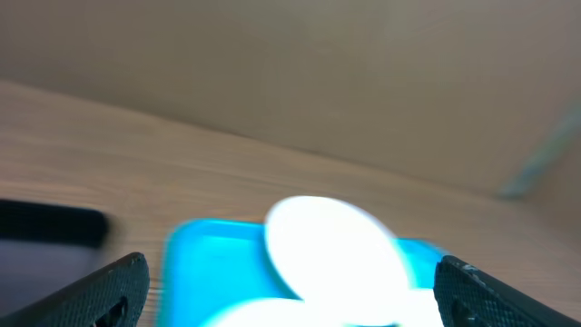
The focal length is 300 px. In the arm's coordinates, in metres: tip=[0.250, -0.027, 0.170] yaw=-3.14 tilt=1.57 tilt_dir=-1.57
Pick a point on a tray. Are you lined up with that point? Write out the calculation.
Tray: pixel (204, 259)
Where the gripper would land if lowered vertically: below the image
Gap right in the image ≈ -0.032 m
Gap up in the image ≈ 0.165 m
Image right, in the arm's axes = (cos(yaw), sin(yaw)) = (cos(-3.14), sin(-3.14)) = (-1.000, -0.002)
Image up, in the arm's axes = (-sin(yaw), cos(yaw)) = (0.002, -1.000)
Move = gap right × image right + gap up × image up = -0.032 × (-1.000, -0.002) + 0.165 × (0.002, -1.000) = (0.032, -0.165) m
Goal = tip + move = (0.250, -0.027) + (0.032, -0.165) = (0.282, -0.192) m
Distance to move = √(0.032² + (-0.165)²) = 0.168 m
Lined up (within 0.02 m)? 0.168 ≥ 0.02, so no
